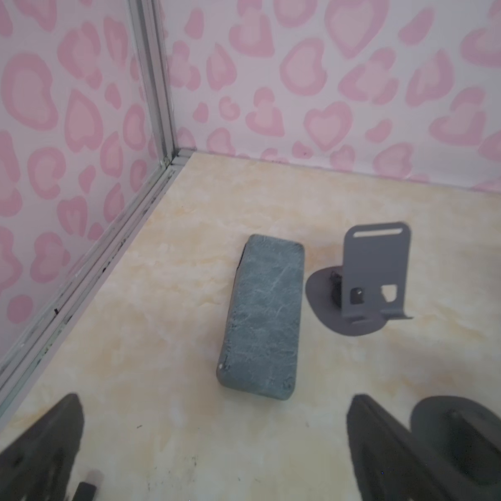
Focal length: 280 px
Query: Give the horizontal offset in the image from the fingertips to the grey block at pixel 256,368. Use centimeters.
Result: Approximately 3.5cm to the right.
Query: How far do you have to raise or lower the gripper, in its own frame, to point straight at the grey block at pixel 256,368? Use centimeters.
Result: Shift 10.3cm down.
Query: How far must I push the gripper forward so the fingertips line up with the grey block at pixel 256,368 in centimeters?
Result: Approx. 10.7cm.
